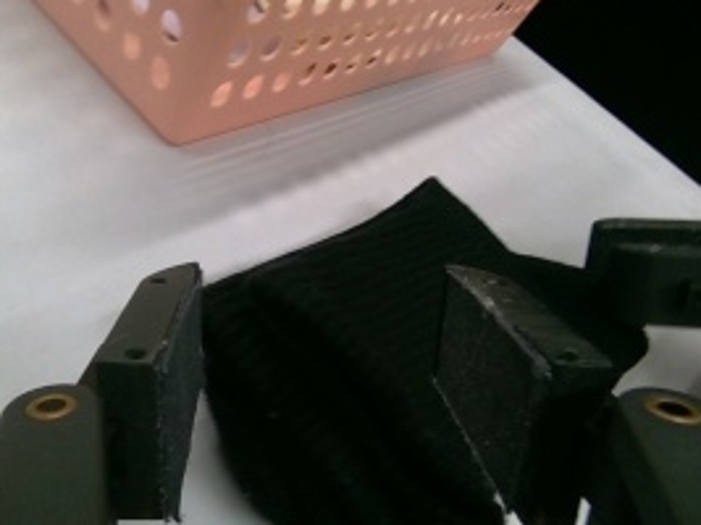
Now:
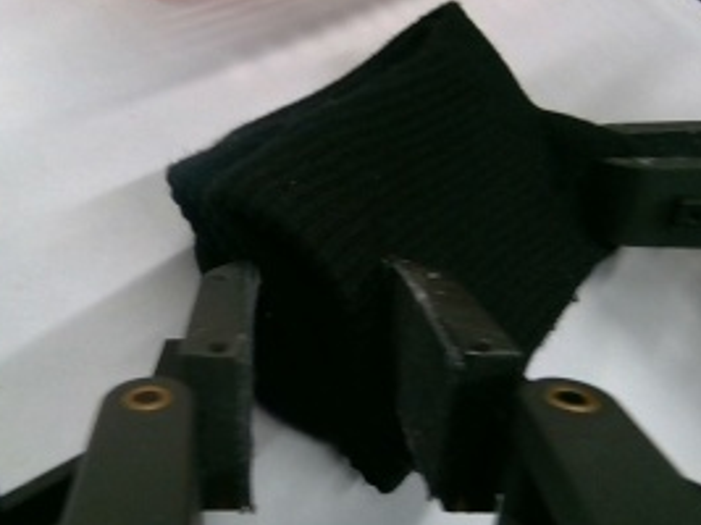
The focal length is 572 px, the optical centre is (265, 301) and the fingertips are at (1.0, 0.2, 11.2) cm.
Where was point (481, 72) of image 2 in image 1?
[464, 222]
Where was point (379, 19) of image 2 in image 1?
[369, 167]
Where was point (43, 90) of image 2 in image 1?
[71, 234]
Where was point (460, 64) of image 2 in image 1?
[445, 215]
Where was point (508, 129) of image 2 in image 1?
[495, 265]
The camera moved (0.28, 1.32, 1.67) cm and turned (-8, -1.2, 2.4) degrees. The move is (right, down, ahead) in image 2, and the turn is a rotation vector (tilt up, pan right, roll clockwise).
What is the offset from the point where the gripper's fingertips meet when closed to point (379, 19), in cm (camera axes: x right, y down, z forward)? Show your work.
In image 1: (369, 167)
Lens distortion: small
Corrected for the turn = (369, 167) rotated by (8, 1.2, -2.4) degrees = (379, 74)
Shift in y = 74 - 19 = 55 px
Pixels from centre = 74 - 301 = -227 px
Depth = (focal length * move down - pixels from centre * move ahead) / shift = (572 * 1.32 - (-227) * 1.67) / 55 = (755.04 - (-379.09)) / 55 = 1134.13 / 55 = 20.6 cm
Right of the camera = (x - centre x) * depth / focal length = (379 - 265) * 20.6 / 572 = 4.1 cm
Down from the camera = (y - centre y) * depth / focal length = (19 - 301) * 20.6 / 572 = -10.2 cm
Offset = (right, down, depth) - fingertips = (4.1, -10.2, 20.6) - (1.0, 0.2, 11.2) = (3.1, -10.4, 9.4) cm
Between the fingers? no
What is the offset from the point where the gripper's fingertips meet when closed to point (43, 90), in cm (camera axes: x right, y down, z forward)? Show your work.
In image 1: (71, 234)
Lens distortion: small
Corrected for the turn = (71, 234) rotated by (8, 1.2, -2.4) degrees = (75, 160)
Shift in y = 160 - 90 = 70 px
Pixels from centre = 160 - 301 = -141 px
Depth = (focal length * move down - pixels from centre * move ahead) / shift = (572 * 1.32 - (-141) * 1.67) / 70 = (755.04 - (-235.47)) / 70 = 990.51 / 70 = 14.2 cm
Right of the camera = (x - centre x) * depth / focal length = (43 - 265) * 14.2 / 572 = -5.5 cm
Down from the camera = (y - centre y) * depth / focal length = (90 - 301) * 14.2 / 572 = -5.2 cm
Offset = (right, down, depth) - fingertips = (-5.5, -5.2, 14.2) - (1.0, 0.2, 11.2) = (-6.5, -5.4, 3.0) cm
Between the fingers? no
